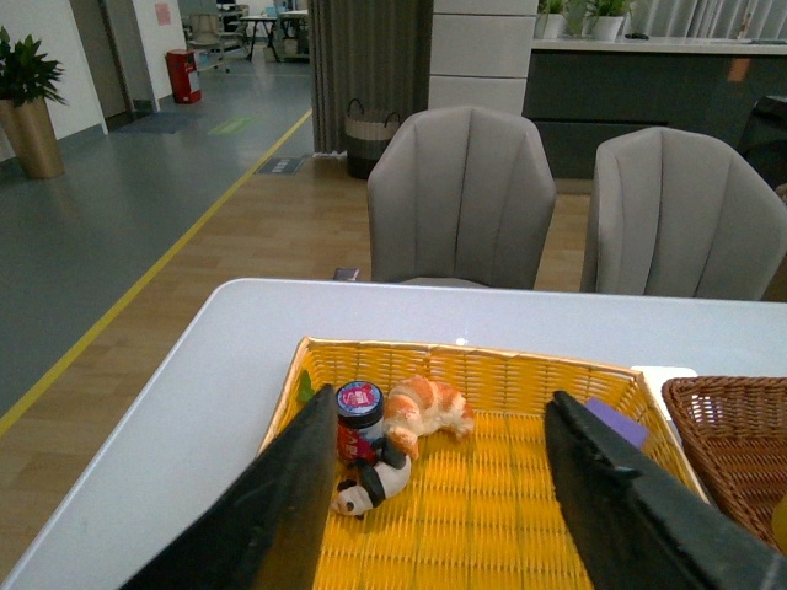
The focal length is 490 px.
In this image, is the basket located at (474, 521) less than 16 cm from the tips of the fingers? (yes/no) -> No
In this image, is the croissant located at (422, 406) less than 20 cm from the tips of the fingers? (yes/no) -> No
